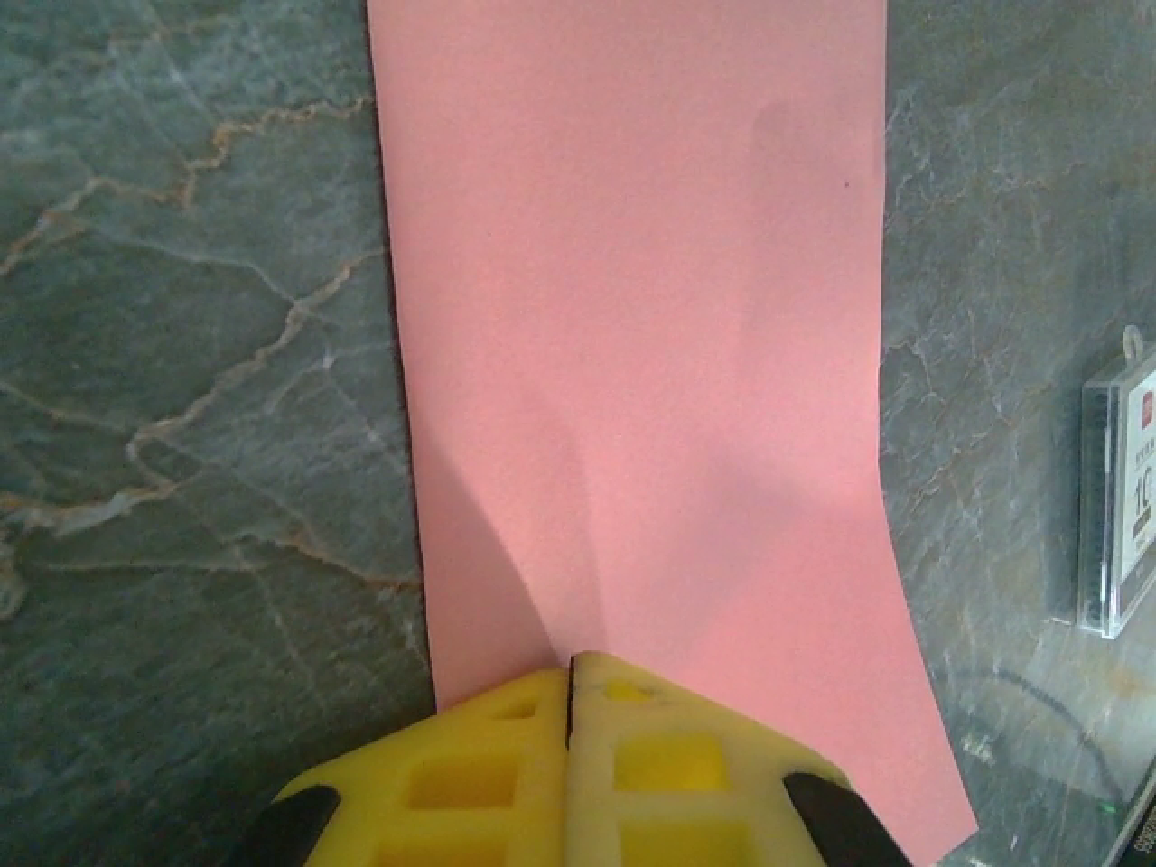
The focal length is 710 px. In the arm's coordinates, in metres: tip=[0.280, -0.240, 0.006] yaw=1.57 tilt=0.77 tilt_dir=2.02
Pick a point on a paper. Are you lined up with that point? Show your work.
Paper: pixel (631, 344)
Where the gripper would land if it went straight down: (570, 693)
Error right in the picture ≈ 0.012 m
Error up in the picture ≈ 0.046 m
Picture right, in the arm's axes = (cos(yaw), sin(yaw)) = (cos(1.57), sin(1.57)) = (0.001, 1.000)
Picture up, in the arm's axes = (-sin(yaw), cos(yaw)) = (-1.000, 0.001)
Move = error right × picture right + error up × picture up = 0.012 × (0.001, 1.000) + 0.046 × (-1.000, 0.001) = (-0.046, 0.012) m
Target = tip + move = (0.280, -0.240) + (-0.046, 0.012) = (0.234, -0.228) m
Length of the move = √((-0.046)² + 0.012²) = 0.048 m
Lined up (within 0.02 m)? 0.048 ≥ 0.02, so no
